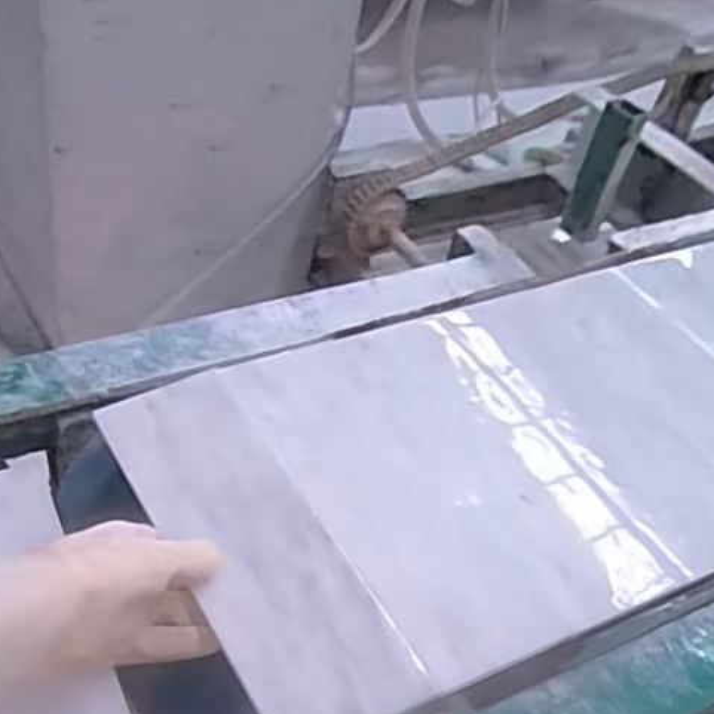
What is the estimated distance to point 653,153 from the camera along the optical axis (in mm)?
1508

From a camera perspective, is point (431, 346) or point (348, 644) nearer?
point (348, 644)

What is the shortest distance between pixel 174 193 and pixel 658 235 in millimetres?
901

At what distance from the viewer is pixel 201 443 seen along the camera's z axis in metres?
0.632

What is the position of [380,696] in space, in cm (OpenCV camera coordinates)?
(1.5, 20.2, 50.4)

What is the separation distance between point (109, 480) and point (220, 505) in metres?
0.119

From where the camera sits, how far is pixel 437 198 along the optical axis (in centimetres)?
213.1

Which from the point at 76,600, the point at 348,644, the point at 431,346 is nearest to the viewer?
the point at 76,600

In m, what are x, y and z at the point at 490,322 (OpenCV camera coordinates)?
(0.108, -0.021, 0.791)

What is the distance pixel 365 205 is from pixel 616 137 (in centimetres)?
42.8

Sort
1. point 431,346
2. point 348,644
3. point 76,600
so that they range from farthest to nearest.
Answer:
point 431,346
point 348,644
point 76,600

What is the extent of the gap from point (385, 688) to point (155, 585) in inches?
5.92

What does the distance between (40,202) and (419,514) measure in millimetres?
1156

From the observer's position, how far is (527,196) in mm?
2146

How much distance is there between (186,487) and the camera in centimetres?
60.0

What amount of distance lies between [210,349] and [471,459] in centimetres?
24.4

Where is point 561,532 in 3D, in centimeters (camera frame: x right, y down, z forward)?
(14.1, 12.5, 62.6)

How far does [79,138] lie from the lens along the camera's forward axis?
4.872ft

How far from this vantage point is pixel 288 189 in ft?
5.613

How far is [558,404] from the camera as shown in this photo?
739mm

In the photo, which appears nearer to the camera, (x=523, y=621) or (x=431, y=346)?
(x=523, y=621)

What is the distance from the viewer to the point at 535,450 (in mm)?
687
